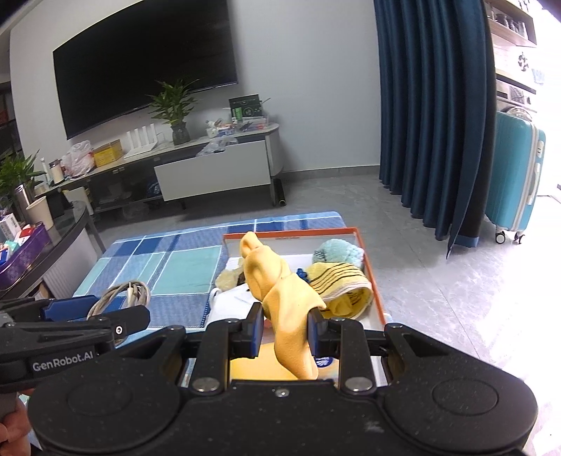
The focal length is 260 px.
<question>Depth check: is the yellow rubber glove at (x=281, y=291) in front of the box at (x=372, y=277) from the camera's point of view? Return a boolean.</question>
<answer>true</answer>
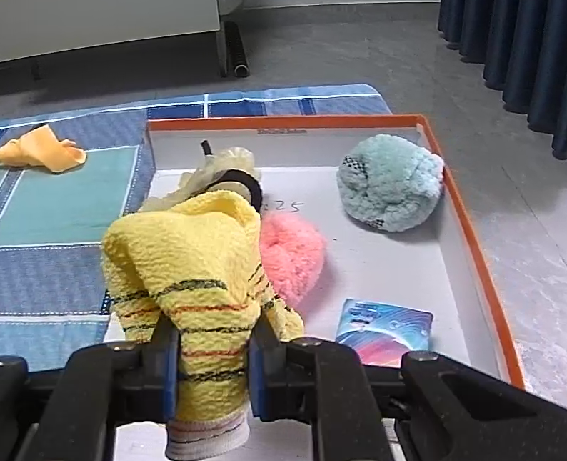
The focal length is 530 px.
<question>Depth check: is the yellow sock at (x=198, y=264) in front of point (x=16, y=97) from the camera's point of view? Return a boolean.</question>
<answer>true</answer>
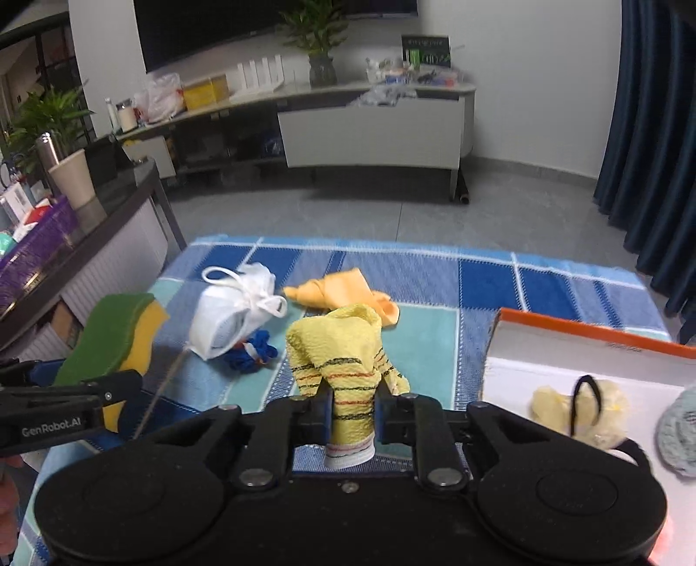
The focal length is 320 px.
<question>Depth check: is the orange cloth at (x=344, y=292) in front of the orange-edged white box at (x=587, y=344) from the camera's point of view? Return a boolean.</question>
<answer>false</answer>
